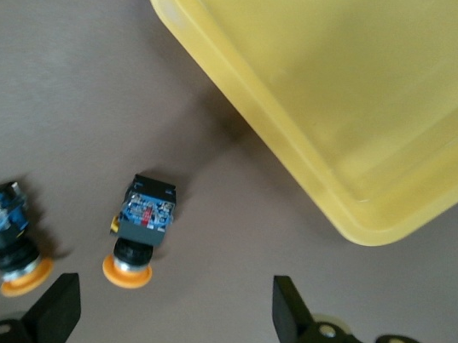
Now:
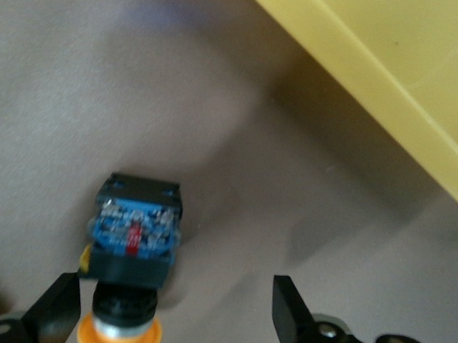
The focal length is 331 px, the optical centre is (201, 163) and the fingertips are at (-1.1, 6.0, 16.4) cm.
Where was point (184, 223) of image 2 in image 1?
[175, 211]
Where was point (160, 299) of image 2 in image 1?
[154, 251]
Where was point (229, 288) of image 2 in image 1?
[196, 251]
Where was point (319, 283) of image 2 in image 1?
[253, 257]
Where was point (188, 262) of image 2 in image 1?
[173, 233]
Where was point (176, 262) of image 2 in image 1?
[167, 232]
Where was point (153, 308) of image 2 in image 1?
[150, 256]
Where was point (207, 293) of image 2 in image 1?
[183, 252]
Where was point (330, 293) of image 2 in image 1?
[258, 263]
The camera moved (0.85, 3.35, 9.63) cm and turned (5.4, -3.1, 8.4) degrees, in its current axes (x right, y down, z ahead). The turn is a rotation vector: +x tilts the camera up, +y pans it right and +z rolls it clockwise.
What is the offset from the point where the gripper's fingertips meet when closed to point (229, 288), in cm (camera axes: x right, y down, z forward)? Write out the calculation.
Match in image 1: (196, 251)
Lens distortion: small
Without the rotation = (196, 251) rotated by (-5.4, 3.1, -8.4) degrees = (230, 284)
Disparity in y = 284 − 288 = -4 px, too small to triangulate
Depth ≈ 17.4 cm
Right of the camera = (x − centre x) × depth ÷ focal length = (229 − 201) × 17.4 ÷ 331 = 1.5 cm
Down from the camera = (y − centre y) × depth ÷ focal length = (288 − 163) × 17.4 ÷ 331 = 6.6 cm
From the fingertips = (right, down, depth) − fingertips = (1.5, 6.6, 17.4) − (-1.1, 6.0, 16.4) = (2.6, 0.6, 1.0) cm
Between the fingers? maybe
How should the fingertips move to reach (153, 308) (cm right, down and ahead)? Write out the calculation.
Match in image 1: (150, 256)
Lens distortion: small
Without the rotation = (150, 256) rotated by (-5.4, 3.1, -8.4) degrees = (184, 295)
Disparity in x = 184 − 153 = 31 px
Pixels from centre = 184 − 201 = -17 px
Depth = (focal length × move right − pixels from centre × move ahead) ÷ disparity = (331 × 0.85 − (-17) × 9.63) ÷ 31 = (281.35 − (-163.71)) ÷ 31 = 445.06 ÷ 31 = 14.4 cm
Right of the camera = (x − centre x) × depth ÷ focal length = (153 − 201) × 14.4 ÷ 331 = -2.1 cm
Down from the camera = (y − centre y) × depth ÷ focal length = (308 − 163) × 14.4 ÷ 331 = 6.3 cm
From the fingertips = (right, down, depth) − fingertips = (-2.1, 6.3, 14.4) − (-1.1, 6.0, 16.4) = (-1.0, 0.3, -2.0) cm
Between the fingers? yes
